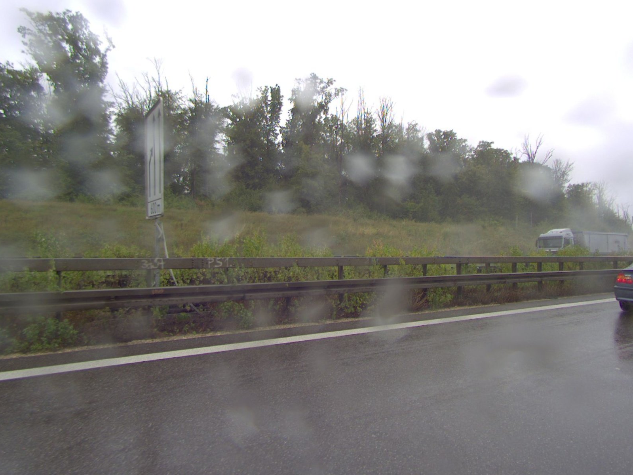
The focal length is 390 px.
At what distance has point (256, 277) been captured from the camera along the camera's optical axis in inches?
298

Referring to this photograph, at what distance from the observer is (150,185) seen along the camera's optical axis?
7.32 m

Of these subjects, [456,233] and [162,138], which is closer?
[162,138]

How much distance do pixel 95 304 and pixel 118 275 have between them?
84.4 inches

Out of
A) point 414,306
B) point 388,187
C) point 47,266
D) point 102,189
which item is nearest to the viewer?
point 47,266

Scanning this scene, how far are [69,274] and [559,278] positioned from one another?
1454cm

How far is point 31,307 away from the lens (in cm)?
523

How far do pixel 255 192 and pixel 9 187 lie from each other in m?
28.6

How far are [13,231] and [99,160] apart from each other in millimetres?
33074

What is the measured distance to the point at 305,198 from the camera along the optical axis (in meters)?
58.0

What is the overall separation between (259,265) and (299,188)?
4982 centimetres

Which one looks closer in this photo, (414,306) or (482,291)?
(414,306)

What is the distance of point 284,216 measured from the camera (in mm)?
42477

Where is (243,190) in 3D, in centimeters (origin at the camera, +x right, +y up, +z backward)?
(-1065, 654, -5616)

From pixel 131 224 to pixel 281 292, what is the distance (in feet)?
90.3

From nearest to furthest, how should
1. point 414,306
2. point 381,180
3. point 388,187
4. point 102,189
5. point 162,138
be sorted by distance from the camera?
point 162,138, point 414,306, point 102,189, point 388,187, point 381,180

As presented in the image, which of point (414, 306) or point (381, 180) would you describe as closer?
point (414, 306)

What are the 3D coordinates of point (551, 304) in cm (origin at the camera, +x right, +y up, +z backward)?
(585, -160, -1004)

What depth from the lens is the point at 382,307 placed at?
8.57 metres

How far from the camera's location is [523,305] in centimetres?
967

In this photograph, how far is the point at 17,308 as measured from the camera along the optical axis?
5.15 m

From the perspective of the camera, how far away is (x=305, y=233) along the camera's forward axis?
130 feet

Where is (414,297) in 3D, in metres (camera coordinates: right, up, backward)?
(2.35, -1.39, -9.52)
